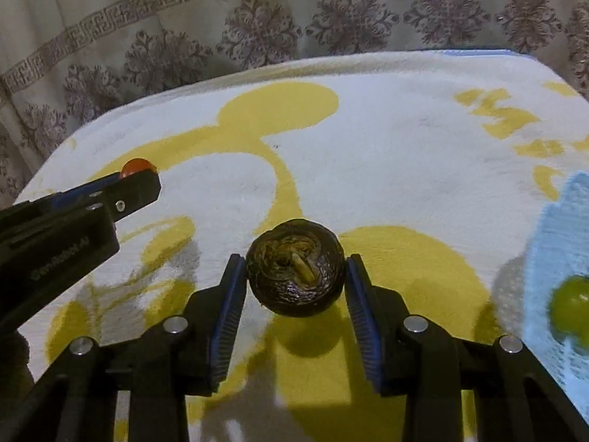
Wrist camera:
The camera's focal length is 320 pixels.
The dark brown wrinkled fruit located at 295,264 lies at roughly 4.4 inches from the camera.
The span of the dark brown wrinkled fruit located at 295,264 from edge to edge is 1.4 inches.
